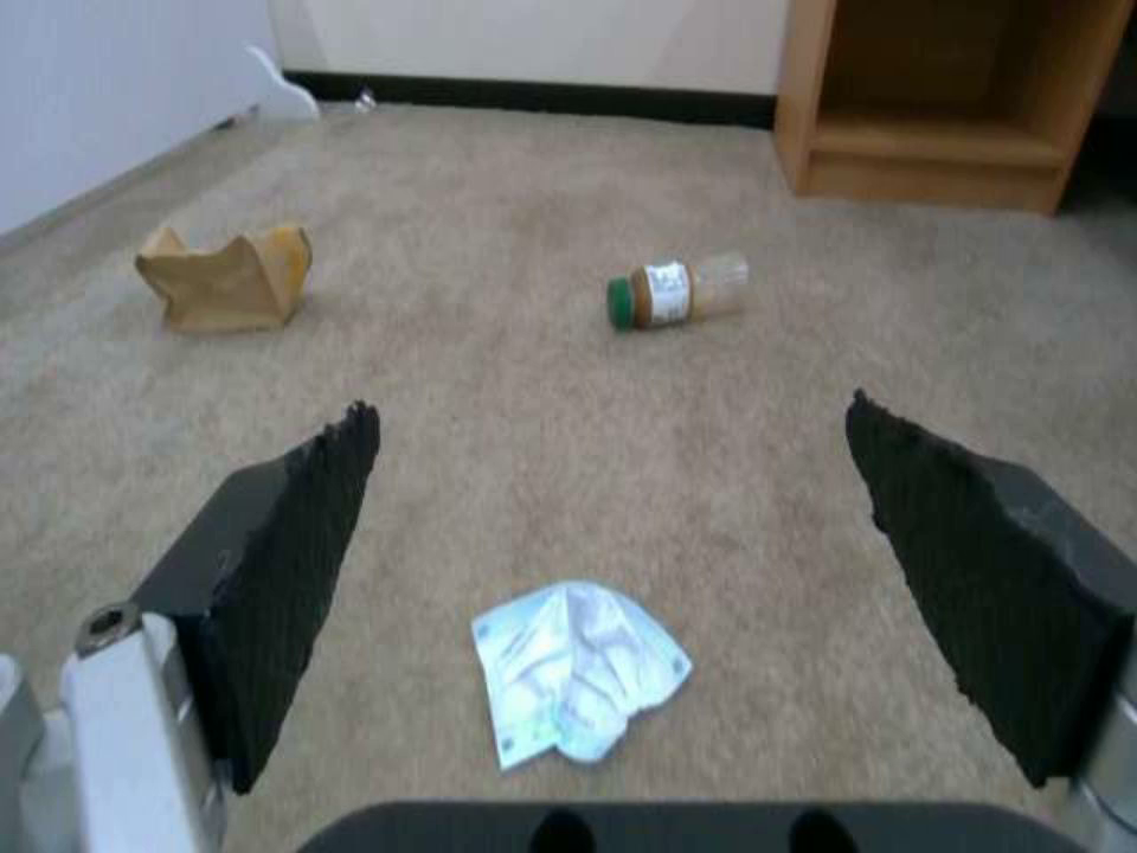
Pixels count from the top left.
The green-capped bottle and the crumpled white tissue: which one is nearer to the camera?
crumpled white tissue
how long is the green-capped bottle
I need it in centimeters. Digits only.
17.3
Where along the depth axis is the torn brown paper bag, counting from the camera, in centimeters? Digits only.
63.0
